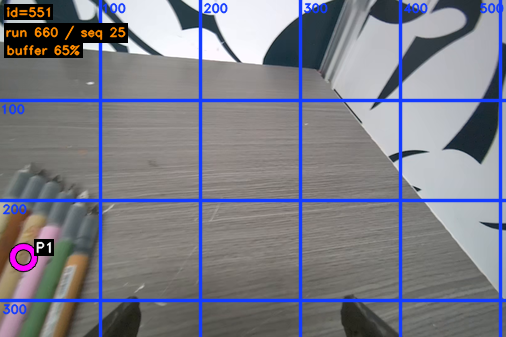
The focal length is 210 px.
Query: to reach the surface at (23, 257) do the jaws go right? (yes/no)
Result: no
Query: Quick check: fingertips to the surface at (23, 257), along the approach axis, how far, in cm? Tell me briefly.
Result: 4.1 centimeters in the pointing direction.
